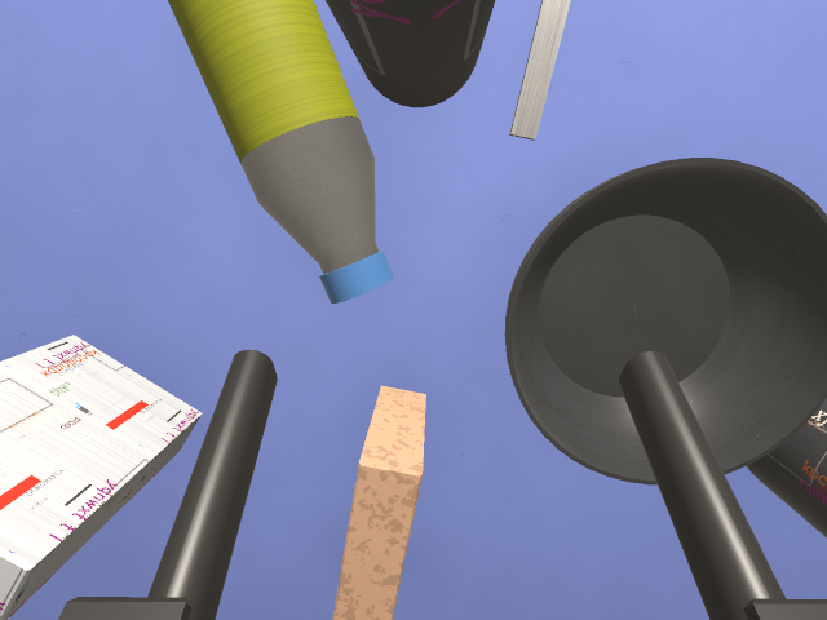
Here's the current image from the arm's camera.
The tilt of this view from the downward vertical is 13 degrees.
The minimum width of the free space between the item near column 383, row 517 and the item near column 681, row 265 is 0.043 m.
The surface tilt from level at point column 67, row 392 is 90 degrees.
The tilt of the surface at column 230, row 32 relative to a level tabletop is 6 degrees.
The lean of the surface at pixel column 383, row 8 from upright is 0 degrees.
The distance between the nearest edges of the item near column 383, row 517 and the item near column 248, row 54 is 0.053 m.
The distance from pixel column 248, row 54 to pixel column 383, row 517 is 0.173 m.
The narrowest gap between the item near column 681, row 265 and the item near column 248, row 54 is 0.050 m.
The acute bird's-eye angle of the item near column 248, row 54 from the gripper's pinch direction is 69 degrees.
